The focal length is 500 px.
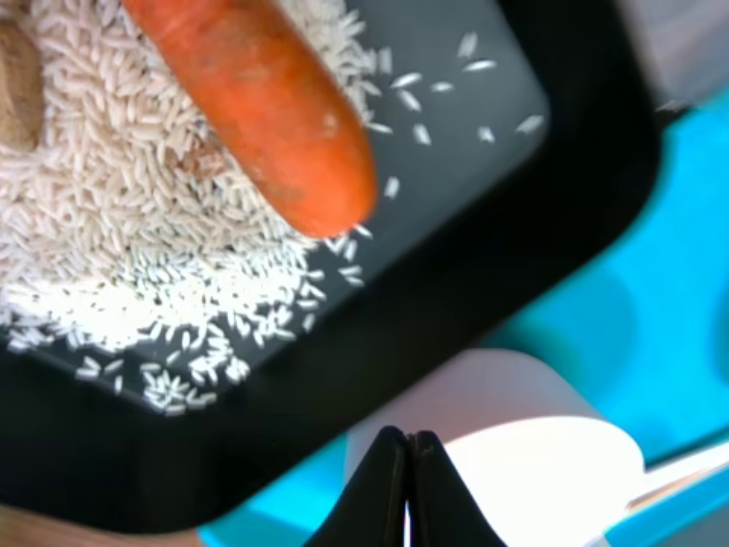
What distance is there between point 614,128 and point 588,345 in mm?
114

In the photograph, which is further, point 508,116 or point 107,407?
point 107,407

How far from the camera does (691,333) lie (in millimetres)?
213

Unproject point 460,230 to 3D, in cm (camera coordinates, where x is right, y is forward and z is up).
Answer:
(3.1, 15.8, 1.4)

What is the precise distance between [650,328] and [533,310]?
64 mm

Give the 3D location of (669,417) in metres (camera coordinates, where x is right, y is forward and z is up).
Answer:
(0.166, 0.252, -0.078)

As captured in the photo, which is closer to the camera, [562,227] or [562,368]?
[562,227]

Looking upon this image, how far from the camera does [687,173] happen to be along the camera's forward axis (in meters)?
0.16

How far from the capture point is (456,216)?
157 mm

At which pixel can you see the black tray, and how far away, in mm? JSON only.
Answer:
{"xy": [574, 213], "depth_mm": 134}

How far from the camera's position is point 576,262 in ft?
0.41

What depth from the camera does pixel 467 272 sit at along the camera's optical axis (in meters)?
0.15

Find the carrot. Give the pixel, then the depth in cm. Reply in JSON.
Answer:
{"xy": [263, 113], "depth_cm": 10.1}

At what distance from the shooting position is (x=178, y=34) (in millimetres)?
95

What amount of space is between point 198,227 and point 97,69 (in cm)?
4.6

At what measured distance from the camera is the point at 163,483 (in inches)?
6.68

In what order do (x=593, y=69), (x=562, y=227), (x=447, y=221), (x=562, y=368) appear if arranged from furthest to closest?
(x=562, y=368) → (x=447, y=221) → (x=562, y=227) → (x=593, y=69)

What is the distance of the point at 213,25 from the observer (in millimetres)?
94

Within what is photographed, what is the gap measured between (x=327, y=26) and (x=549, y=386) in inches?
5.27
